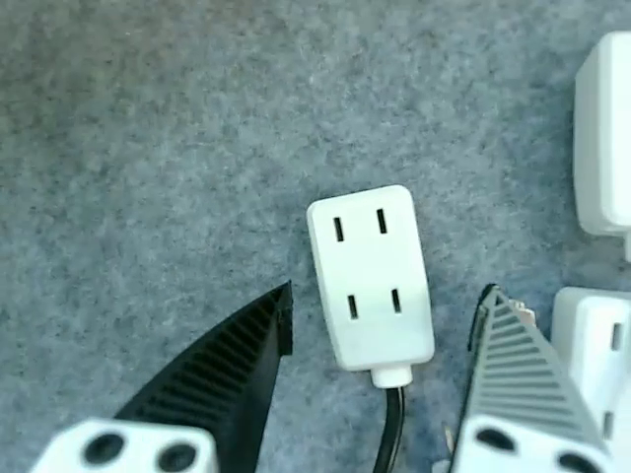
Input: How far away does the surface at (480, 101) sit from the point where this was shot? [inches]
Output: 5.3 in
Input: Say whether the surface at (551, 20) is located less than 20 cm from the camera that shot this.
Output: Yes
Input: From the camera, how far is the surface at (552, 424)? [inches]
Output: 3.1 in
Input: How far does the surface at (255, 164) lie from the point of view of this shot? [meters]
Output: 0.149 m
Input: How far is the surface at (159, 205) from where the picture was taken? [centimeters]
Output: 15.5 cm
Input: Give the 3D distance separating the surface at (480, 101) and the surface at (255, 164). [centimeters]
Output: 7.3 cm
